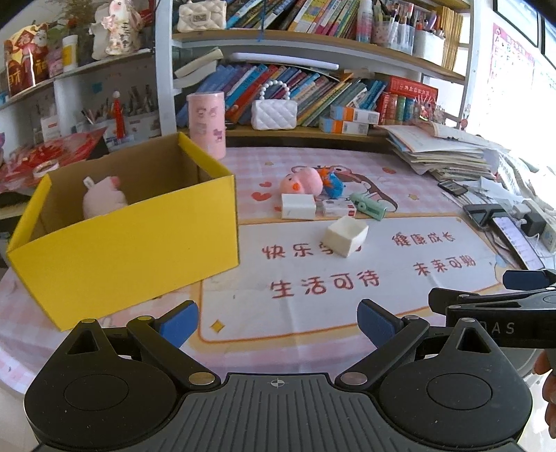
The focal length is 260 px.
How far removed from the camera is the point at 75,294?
7.66 inches

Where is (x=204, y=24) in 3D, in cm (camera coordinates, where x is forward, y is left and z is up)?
(45.4, 18.4, 52.9)

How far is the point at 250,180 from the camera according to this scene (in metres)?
0.50

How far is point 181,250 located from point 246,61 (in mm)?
612

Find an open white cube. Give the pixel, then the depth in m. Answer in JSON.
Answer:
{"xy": [346, 235], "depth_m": 0.323}

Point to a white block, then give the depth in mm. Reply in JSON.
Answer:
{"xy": [298, 205], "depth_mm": 383}

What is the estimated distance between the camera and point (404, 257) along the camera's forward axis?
339 millimetres

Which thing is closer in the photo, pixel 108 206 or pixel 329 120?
pixel 108 206

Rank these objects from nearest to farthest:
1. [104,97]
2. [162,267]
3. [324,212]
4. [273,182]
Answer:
[162,267] → [324,212] → [273,182] → [104,97]

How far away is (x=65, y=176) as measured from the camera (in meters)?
0.29

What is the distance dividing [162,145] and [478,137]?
77.9 cm

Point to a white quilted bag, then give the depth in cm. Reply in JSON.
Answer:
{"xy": [274, 113], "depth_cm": 64.2}

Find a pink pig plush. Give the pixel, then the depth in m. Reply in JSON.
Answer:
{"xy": [301, 181], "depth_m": 0.415}

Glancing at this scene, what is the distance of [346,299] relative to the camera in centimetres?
27.7

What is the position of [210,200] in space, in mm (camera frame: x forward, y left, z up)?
(235, 65, 37)

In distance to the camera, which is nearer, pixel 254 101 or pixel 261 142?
pixel 254 101

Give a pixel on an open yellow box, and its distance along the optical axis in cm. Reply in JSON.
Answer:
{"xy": [132, 250], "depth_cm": 21.2}

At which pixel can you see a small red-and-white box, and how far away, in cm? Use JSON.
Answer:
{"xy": [339, 208], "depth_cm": 40.3}

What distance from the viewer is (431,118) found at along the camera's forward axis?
2.269 feet

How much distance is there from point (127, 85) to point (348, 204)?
35.74 inches

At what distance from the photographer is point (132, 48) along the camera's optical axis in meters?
0.47

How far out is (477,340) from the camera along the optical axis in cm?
6.7

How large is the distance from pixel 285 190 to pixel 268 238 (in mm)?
103
